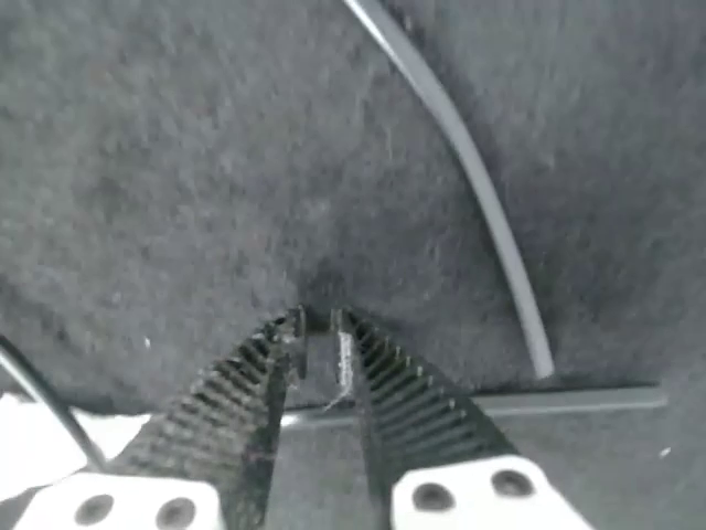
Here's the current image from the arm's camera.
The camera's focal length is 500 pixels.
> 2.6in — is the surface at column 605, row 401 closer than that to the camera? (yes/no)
no
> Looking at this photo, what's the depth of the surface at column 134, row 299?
about 4.8in
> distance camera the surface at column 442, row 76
about 3.7in
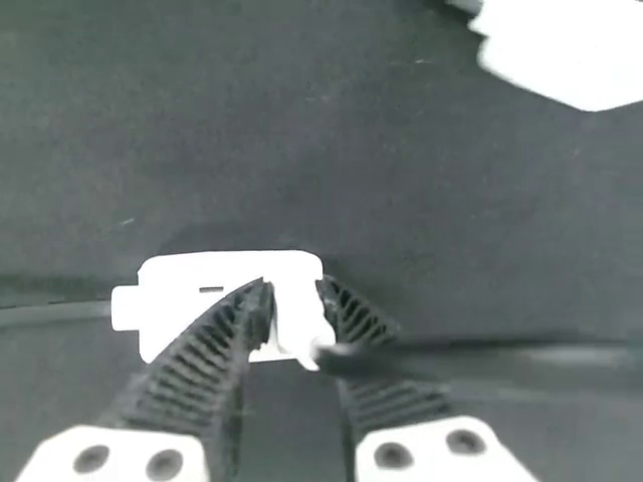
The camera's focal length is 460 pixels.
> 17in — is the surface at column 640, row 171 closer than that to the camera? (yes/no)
yes
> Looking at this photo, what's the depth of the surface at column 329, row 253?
about 6.3in
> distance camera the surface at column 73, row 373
about 5.8in
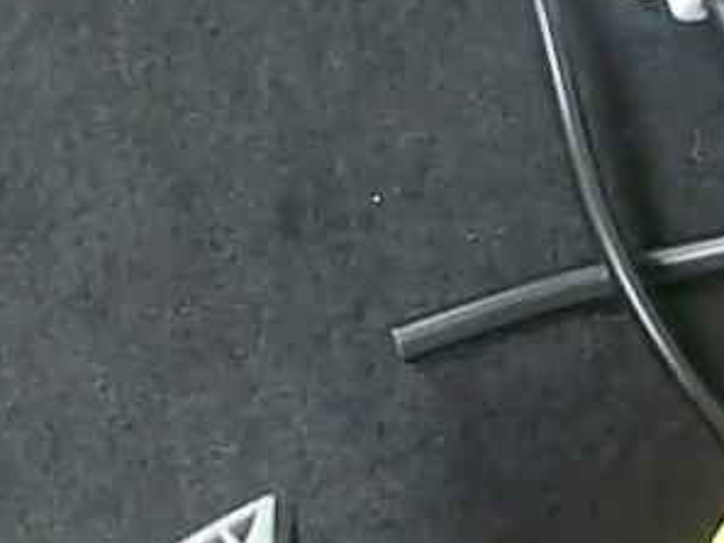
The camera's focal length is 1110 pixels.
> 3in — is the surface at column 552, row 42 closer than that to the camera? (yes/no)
no
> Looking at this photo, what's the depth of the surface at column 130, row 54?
about 6.9in
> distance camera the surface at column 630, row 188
about 5.9in
